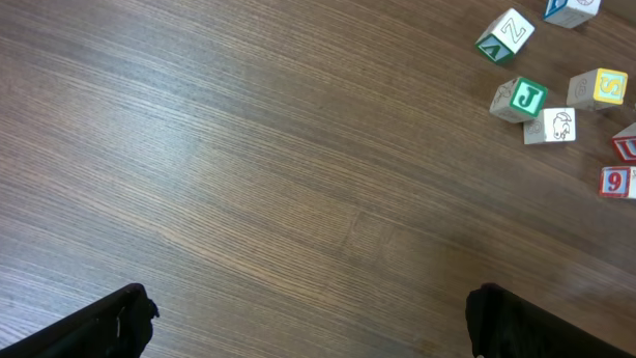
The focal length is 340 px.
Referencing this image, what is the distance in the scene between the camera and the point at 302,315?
0.320 meters

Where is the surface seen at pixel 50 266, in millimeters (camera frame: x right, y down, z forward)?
(-244, 79, 299)

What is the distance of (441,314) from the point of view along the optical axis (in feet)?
1.088

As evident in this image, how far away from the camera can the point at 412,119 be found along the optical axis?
0.330 meters

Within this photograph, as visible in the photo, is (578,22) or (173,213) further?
(578,22)

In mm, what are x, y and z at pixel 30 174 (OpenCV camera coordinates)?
(-260, -4, 298)

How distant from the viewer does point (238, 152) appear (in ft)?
1.034

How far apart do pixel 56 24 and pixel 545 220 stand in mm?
506

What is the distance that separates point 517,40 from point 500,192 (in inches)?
5.62

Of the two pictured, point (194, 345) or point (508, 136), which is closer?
point (194, 345)

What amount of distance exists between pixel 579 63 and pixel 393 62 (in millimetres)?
197

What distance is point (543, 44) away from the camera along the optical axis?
0.343 m

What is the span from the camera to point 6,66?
298 mm

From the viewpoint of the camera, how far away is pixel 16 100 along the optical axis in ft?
0.977

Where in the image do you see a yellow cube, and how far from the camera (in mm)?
(600, 88), 314 mm

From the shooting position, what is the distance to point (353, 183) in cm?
32.5

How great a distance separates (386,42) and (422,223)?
0.180 meters

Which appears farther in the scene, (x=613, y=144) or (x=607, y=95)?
(x=613, y=144)
